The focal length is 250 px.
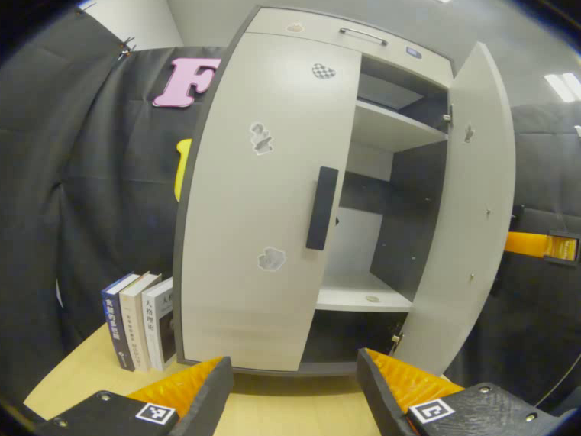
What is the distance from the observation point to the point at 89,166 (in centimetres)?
70.7

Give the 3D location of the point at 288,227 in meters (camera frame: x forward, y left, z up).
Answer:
(0.407, 0.003, -0.017)

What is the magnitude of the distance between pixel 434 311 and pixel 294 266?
0.326 meters

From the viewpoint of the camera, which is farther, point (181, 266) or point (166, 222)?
point (166, 222)

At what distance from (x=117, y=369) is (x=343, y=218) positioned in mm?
813

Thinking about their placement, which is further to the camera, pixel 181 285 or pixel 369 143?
pixel 369 143

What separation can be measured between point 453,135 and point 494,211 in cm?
23.0

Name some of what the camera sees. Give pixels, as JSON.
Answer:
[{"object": "shoe cabinet", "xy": [340, 35]}, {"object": "tabletop", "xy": [279, 432]}]

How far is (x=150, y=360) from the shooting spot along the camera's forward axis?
0.434m

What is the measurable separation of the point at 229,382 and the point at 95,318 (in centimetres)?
110.8

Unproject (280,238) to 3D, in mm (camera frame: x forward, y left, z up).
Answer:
(407, 17, -39)

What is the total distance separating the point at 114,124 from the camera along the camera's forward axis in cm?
72.6

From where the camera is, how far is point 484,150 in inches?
13.12

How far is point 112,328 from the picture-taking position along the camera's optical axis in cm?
37.2

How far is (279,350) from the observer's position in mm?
432

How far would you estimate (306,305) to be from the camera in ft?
1.401

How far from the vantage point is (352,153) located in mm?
701

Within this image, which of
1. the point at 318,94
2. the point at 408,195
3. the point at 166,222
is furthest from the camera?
the point at 166,222
